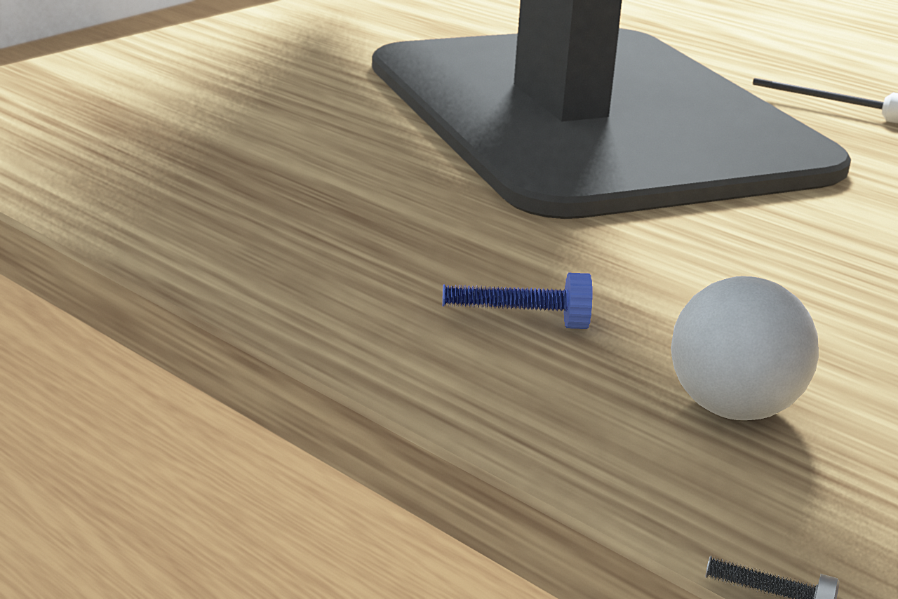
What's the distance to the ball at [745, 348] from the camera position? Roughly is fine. 37 cm.
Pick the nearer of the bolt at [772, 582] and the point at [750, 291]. The bolt at [772, 582] is the nearer one.
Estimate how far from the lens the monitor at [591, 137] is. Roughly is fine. The monitor at [591, 137] sits about 57 cm away.
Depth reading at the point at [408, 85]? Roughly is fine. It's roughly 62 cm from the lens.
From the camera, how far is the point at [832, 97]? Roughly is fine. I'd estimate 65 cm.
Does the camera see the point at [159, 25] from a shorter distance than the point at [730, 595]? no
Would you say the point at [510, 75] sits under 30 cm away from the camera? no
